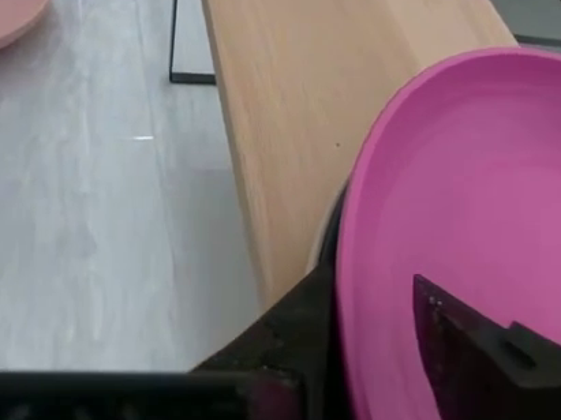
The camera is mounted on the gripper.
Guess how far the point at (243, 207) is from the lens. Around 0.158 metres
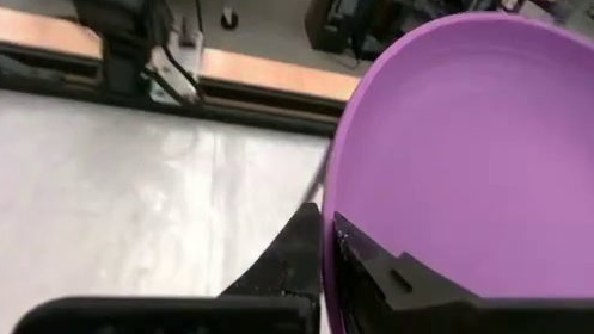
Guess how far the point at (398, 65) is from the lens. Around 0.140 metres
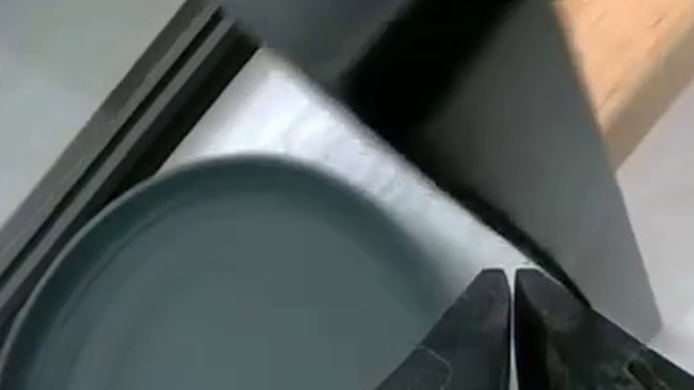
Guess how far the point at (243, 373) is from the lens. Around 0.226 metres
